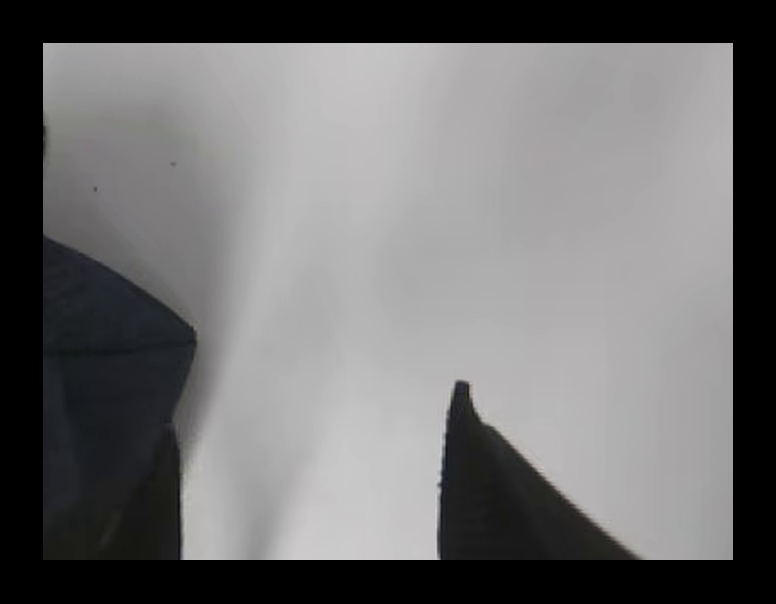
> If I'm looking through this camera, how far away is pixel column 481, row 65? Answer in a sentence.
Relative to the camera, pixel column 481, row 65 sits at a depth of 0.289 m.
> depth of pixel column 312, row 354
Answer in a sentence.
From the viewpoint of this photo, pixel column 312, row 354 is 0.284 m away.
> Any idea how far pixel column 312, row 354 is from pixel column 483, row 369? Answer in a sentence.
The vector from pixel column 312, row 354 to pixel column 483, row 369 has a length of 0.058 m.
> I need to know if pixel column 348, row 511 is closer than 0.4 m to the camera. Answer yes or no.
yes
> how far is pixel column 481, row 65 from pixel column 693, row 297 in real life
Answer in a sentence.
Measured in 3D, the distance from pixel column 693, row 297 to pixel column 481, row 65 is 0.104 m.
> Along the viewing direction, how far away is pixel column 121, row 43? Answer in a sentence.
The image puts pixel column 121, row 43 at a depth of 0.299 m.
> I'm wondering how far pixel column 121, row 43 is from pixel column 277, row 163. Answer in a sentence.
The straight-line distance between pixel column 277, row 163 and pixel column 121, row 43 is 0.075 m.
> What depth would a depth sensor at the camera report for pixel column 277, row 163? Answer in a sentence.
Looking through the camera, pixel column 277, row 163 is about 0.291 m away.
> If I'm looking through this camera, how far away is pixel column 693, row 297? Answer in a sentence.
The z-distance from the camera to pixel column 693, row 297 is 0.278 m.
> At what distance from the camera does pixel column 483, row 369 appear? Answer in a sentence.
The depth of pixel column 483, row 369 is 0.280 m.
